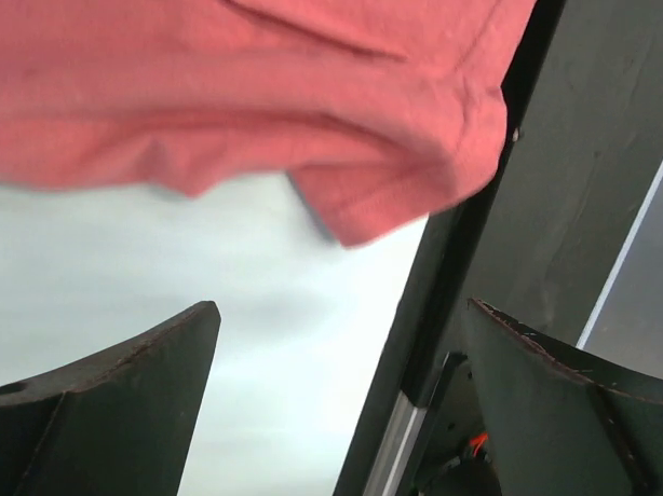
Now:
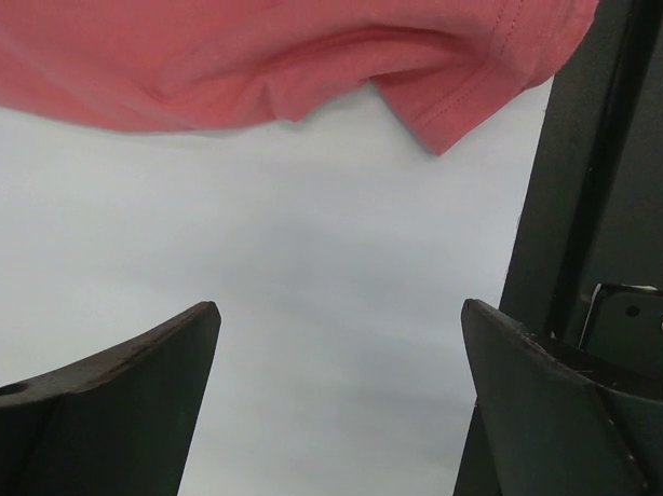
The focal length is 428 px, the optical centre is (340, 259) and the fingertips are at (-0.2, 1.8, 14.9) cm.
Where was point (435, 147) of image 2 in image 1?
[348, 238]
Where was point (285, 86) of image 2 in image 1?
[192, 151]
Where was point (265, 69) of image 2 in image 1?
[156, 125]
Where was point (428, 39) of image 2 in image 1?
[368, 139]
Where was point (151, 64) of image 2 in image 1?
out of view
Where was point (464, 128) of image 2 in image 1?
[384, 227]
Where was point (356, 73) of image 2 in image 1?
[293, 157]
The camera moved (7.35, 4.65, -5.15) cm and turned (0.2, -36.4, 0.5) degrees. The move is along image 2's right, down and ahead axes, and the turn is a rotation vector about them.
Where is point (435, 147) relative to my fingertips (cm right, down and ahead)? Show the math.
Same point in image 1: (348, 238)
Lens distortion: small
Corrected for the turn = (348, 238) rotated by (-0.2, 36.4, -0.5) degrees = (668, 233)
Disparity in x = 668 - 435 = 233 px
Pixels from centre = 668 - 340 = 328 px
Depth = (focal length * move right - pixels from centre * move ahead) / disparity = (428 * 7.35 - 328 * (-5.15)) / 233 = (3145.8 - (-1689.2)) / 233 = 4835 / 233 = 20.8 cm
Right of the camera = (x - centre x) * depth / focal length = (435 - 340) * 20.8 / 428 = 4.6 cm
Down from the camera = (y - centre y) * depth / focal length = (147 - 259) * 20.8 / 428 = -5.4 cm
Offset = (right, down, depth) - fingertips = (4.6, -5.4, 20.8) - (-0.2, 1.8, 14.9) = (4.8, -7.2, 5.9) cm
Between the fingers? no
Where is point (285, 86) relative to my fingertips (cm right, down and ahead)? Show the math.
Same point in image 1: (192, 151)
Lens distortion: small
Corrected for the turn = (192, 151) rotated by (-0.2, 36.4, -0.5) degrees = (473, 154)
Disparity in x = 473 - 285 = 188 px
Pixels from centre = 473 - 340 = 133 px
Depth = (focal length * move right - pixels from centre * move ahead) / disparity = (428 * 7.35 - 133 * (-5.15)) / 188 = (3145.8 - (-684.95)) / 188 = 3830.75 / 188 = 20.4 cm
Right of the camera = (x - centre x) * depth / focal length = (285 - 340) * 20.4 / 428 = -2.6 cm
Down from the camera = (y - centre y) * depth / focal length = (86 - 259) * 20.4 / 428 = -8.2 cm
Offset = (right, down, depth) - fingertips = (-2.6, -8.2, 20.4) - (-0.2, 1.8, 14.9) = (-2.4, -10.0, 5.5) cm
Between the fingers? no
